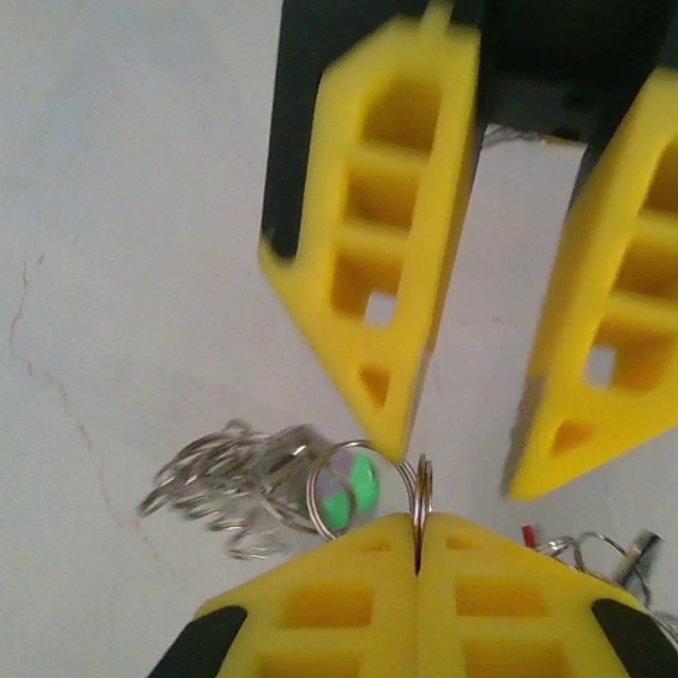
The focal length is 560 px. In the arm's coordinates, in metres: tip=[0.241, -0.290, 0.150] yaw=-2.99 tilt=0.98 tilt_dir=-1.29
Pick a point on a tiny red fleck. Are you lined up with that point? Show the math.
Tiny red fleck: at (527, 534)
Going straight down, the gripper lands at: (491, 605)
Error right in the picture ~ 0.017 m
Error up in the picture ~ 0.024 m
Picture right, in the arm's axes = (cos(yaw), sin(yaw)) = (cos(-2.99), sin(-2.99)) = (-0.989, -0.151)
Picture up, in the arm's axes = (-sin(yaw), cos(yaw)) = (0.151, -0.989)
Move = error right * picture right + error up * picture up = 0.017 * (-0.989, -0.151) + 0.024 * (0.151, -0.989) = (-0.013, -0.026) m
New position = tip + move = (0.241, -0.290) + (-0.013, -0.026) = (0.228, -0.316) m
Distance to move = sqrt((-0.013)**2 + (-0.026)**2) = 0.029 m
Lined up (within 0.02 m)? 0.029 >= 0.02, so no
